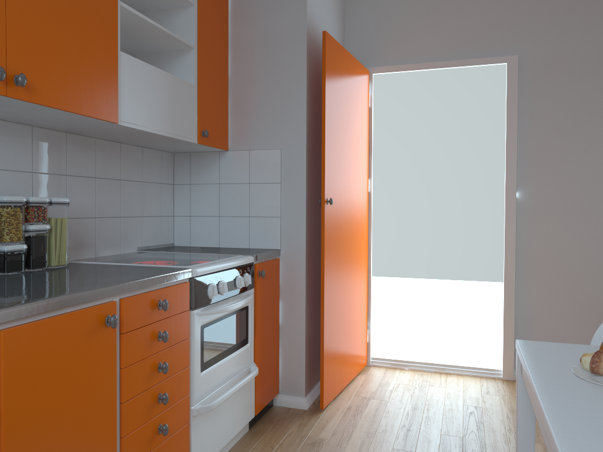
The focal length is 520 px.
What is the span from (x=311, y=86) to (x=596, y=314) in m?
2.22

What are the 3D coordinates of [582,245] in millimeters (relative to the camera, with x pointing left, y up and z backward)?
(-1822, -157, -3203)

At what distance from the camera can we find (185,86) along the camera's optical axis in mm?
2519

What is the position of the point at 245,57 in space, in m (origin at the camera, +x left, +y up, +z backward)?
(0.23, 0.91, -2.92)

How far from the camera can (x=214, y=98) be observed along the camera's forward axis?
2.78m

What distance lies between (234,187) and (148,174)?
47cm

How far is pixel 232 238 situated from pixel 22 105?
58.1 inches

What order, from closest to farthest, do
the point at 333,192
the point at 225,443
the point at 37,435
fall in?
the point at 37,435 < the point at 225,443 < the point at 333,192

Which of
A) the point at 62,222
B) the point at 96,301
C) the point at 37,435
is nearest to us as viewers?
the point at 37,435

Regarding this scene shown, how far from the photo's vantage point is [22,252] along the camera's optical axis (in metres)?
1.77

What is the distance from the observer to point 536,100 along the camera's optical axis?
3.27m

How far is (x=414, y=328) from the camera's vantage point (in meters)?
9.54

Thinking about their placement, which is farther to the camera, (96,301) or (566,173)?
(566,173)

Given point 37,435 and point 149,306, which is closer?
point 37,435

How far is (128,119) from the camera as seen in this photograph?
210 cm

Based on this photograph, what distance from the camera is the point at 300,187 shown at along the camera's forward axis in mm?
2825

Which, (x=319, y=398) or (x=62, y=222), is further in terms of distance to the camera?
(x=319, y=398)

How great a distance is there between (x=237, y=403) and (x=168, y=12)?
76.2 inches

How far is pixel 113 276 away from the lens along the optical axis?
169 centimetres

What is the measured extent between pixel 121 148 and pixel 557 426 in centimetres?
231

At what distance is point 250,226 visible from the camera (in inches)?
115

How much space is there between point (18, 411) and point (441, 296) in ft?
41.8

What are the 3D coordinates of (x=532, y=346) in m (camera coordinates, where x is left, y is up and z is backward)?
(-0.57, -0.29, -1.20)
